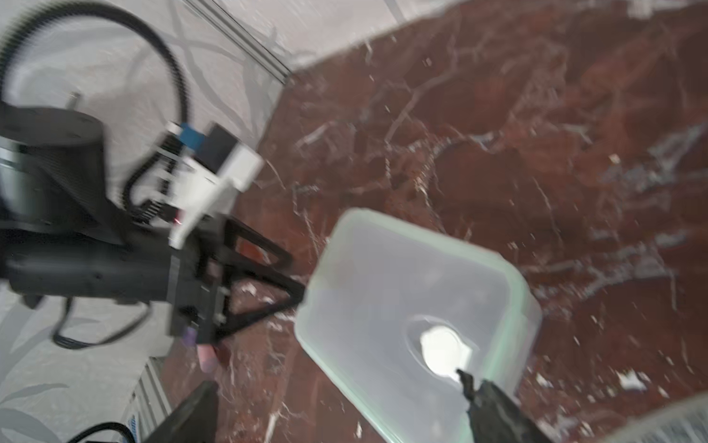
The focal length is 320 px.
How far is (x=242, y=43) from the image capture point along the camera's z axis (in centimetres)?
76.8

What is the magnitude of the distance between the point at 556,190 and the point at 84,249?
0.376 m

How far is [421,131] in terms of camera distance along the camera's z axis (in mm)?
415

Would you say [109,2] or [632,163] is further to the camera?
[109,2]

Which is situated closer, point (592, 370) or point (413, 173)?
point (592, 370)

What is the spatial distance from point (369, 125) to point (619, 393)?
0.399 metres

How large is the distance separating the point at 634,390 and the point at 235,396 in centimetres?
45.9

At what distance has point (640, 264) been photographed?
229 mm

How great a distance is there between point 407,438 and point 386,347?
0.184 ft

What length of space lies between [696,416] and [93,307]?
86.6cm

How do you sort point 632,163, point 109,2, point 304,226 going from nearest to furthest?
point 632,163
point 304,226
point 109,2

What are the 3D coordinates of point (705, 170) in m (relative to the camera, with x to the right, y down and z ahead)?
(0.238, -0.033, 0.224)

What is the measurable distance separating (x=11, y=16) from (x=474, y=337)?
83.6 cm

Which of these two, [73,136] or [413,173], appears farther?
[413,173]

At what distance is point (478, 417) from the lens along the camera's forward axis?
0.304 feet

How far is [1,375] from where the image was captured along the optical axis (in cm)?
56.8

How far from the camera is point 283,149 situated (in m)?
0.665

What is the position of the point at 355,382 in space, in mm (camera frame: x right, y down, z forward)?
(0, 119, 258)

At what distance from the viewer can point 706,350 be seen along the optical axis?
19.7 cm

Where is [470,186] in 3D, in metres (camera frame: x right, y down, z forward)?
(0.121, -0.034, 0.339)

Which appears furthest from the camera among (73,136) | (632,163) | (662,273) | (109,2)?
(109,2)

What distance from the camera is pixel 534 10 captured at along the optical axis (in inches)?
14.37

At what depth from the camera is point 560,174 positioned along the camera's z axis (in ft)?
0.932
